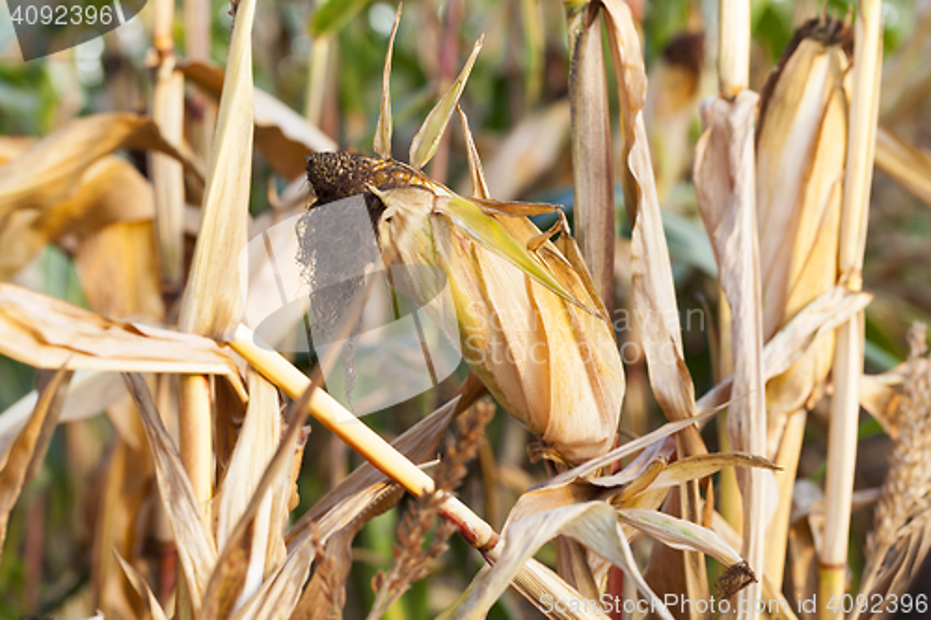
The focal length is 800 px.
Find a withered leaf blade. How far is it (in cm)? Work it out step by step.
Pixel: (175, 494)
Edges: (136, 373), (198, 607)
Apparent size = √((198 − 136)² + (607 − 373)²) = 242 px
Real size ≈ 11.9 cm
Depth = focal length × real size / apparent size = 800 × 11.9 / 242 = 39.3 cm
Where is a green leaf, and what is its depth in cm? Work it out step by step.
Pixel: (503, 244)
Edges: (442, 198), (596, 315)
Apparent size = √((596 − 442)² + (315 − 198)²) = 193 px
Real size ≈ 8.9 cm
Depth = focal length × real size / apparent size = 800 × 8.9 / 193 = 36.9 cm
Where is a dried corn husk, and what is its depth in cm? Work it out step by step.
Pixel: (492, 283)
Edges: (377, 138), (615, 432)
Apparent size = √((615 − 377)² + (432 − 138)²) = 378 px
Real size ≈ 19.2 cm
Depth = focal length × real size / apparent size = 800 × 19.2 / 378 = 40.6 cm
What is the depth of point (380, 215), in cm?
38.6
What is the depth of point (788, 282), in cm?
55.4
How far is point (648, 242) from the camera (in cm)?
48.0
